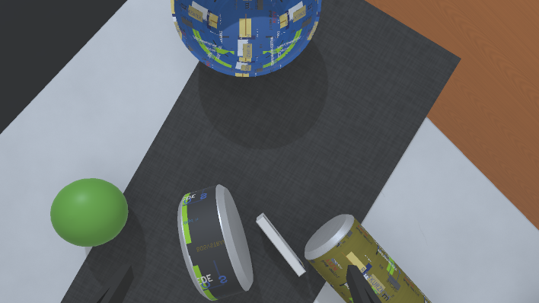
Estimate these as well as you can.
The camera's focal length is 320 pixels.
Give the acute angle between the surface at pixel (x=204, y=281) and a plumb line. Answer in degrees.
67

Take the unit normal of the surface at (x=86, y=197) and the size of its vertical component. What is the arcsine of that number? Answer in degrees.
53

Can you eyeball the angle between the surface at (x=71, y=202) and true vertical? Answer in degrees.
67

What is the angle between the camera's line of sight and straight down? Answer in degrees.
3

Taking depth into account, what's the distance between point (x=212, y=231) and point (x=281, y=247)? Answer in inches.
3

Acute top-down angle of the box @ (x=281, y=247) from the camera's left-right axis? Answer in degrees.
52

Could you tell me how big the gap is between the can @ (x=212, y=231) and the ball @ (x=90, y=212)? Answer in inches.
2

